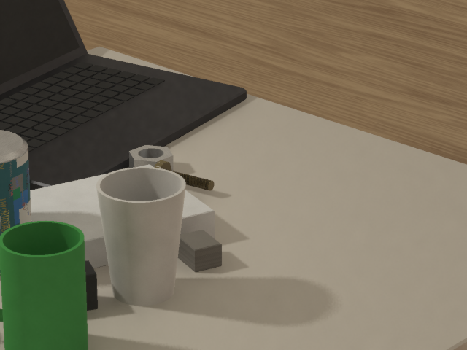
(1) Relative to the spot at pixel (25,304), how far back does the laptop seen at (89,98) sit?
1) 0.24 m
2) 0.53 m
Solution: 2
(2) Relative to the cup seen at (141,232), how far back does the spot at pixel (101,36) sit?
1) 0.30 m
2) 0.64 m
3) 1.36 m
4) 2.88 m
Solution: 4
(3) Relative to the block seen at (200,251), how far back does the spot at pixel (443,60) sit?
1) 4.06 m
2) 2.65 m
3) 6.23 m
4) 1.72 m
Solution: 2
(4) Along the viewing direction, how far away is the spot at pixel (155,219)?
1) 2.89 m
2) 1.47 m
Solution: 2
